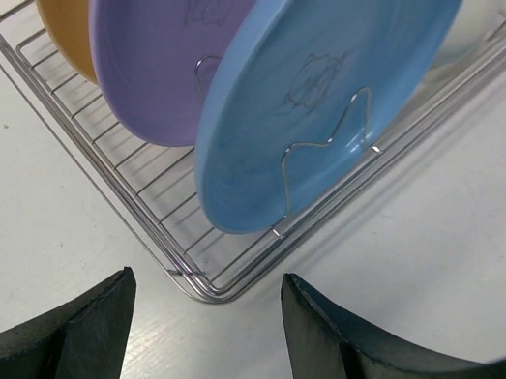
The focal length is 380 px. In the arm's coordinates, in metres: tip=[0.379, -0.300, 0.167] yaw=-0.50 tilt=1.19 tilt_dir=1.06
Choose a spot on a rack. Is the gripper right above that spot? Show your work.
Rack: pixel (144, 241)
Spot straight below the gripper: (212, 316)
Error right in the picture ≈ -0.057 m
Error up in the picture ≈ 0.060 m
Picture right, in the arm's axes = (cos(yaw), sin(yaw)) = (cos(-0.50), sin(-0.50)) = (0.878, -0.479)
Picture up, in the arm's axes = (-sin(yaw), cos(yaw)) = (0.479, 0.878)
Move = error right × picture right + error up × picture up = -0.057 × (0.878, -0.479) + 0.060 × (0.479, 0.878) = (-0.021, 0.080) m
Goal = tip + move = (0.379, -0.300) + (-0.021, 0.080) = (0.358, -0.220) m
Length of the move = √((-0.021)² + 0.080²) = 0.083 m
Lined up (within 0.02 m)? 0.083 ≥ 0.02, so no
